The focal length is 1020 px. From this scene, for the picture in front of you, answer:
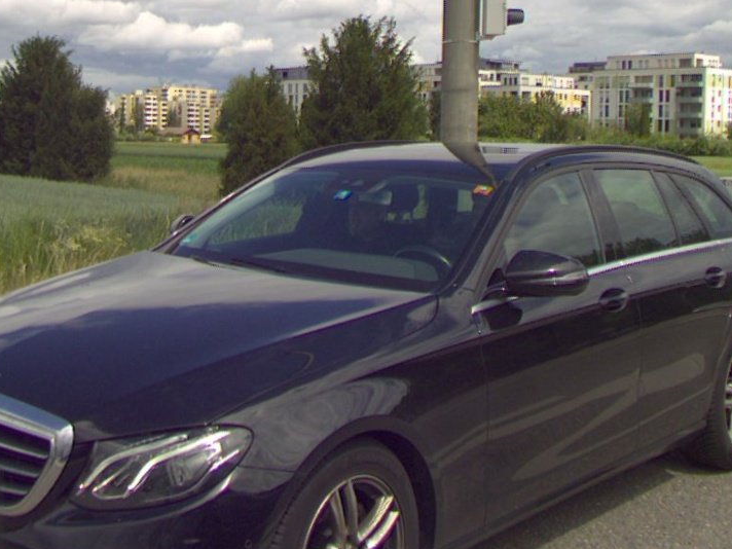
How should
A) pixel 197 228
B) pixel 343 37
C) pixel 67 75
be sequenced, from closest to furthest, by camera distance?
1. pixel 197 228
2. pixel 343 37
3. pixel 67 75

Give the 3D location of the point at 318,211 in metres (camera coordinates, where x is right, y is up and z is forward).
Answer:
(-0.23, 0.29, 5.06)

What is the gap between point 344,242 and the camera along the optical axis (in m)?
5.12

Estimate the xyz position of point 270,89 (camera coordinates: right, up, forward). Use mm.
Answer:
(-2690, 5136, 29464)

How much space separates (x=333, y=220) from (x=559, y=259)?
1.23 meters

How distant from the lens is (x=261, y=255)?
16.0 ft

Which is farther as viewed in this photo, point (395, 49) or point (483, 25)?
point (395, 49)

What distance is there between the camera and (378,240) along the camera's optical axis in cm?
498

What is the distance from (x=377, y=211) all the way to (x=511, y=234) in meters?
0.80

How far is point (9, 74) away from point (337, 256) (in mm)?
35060

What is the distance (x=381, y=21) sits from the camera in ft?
87.0

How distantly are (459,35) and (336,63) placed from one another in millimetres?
16442

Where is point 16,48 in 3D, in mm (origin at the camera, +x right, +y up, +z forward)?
(-13069, 8113, 36561)

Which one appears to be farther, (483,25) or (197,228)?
(483,25)

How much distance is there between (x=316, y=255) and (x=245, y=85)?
82.1 feet

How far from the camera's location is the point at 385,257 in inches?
196

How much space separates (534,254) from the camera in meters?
4.59

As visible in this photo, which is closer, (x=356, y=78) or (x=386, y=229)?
(x=386, y=229)

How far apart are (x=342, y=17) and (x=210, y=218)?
22.8m

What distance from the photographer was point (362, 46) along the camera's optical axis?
1031 inches

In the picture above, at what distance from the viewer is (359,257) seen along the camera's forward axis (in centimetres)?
504

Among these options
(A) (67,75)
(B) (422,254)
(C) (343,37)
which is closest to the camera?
(B) (422,254)

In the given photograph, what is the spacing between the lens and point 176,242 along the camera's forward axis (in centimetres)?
453
